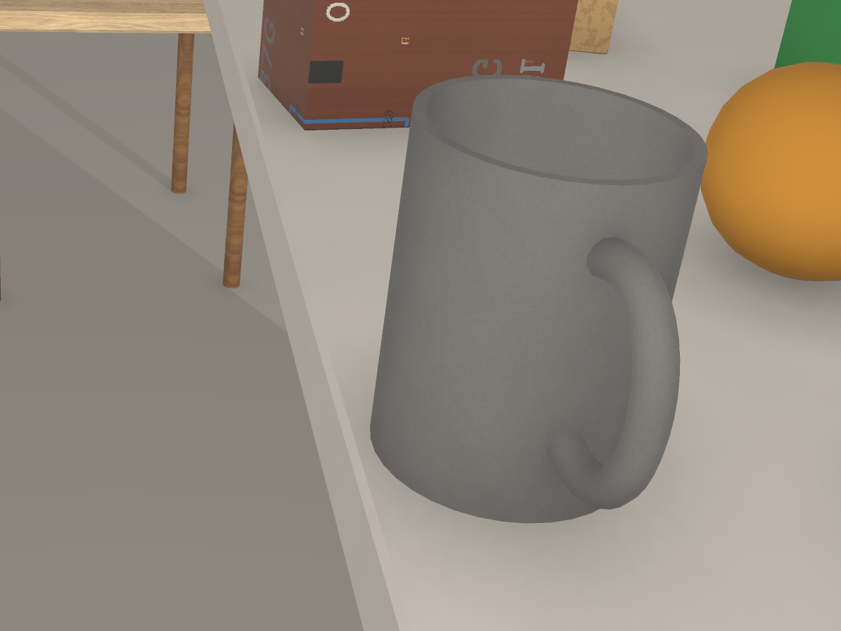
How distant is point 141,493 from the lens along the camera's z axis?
171.8 cm

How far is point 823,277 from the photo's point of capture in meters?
0.47

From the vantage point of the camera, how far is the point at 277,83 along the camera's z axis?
0.58 meters

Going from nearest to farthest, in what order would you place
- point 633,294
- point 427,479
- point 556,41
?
point 633,294 → point 427,479 → point 556,41

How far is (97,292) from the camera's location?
7.088ft

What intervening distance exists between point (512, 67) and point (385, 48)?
0.198 ft

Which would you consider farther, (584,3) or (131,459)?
(131,459)

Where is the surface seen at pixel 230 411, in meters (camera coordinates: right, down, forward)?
(-0.266, 0.134, 1.910)

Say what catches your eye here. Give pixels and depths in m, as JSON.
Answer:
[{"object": "mug", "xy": [534, 297], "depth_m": 0.307}]

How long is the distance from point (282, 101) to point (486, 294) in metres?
0.29

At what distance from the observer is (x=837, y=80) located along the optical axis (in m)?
0.45

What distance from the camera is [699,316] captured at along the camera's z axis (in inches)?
17.72

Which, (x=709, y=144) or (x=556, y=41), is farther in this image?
(x=556, y=41)

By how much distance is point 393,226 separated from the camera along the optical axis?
1.579 ft

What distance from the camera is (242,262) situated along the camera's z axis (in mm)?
2319

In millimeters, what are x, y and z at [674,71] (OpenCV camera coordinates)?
(130, -125, 694)

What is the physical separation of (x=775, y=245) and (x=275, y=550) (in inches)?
49.92

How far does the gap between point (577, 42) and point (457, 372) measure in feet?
1.36
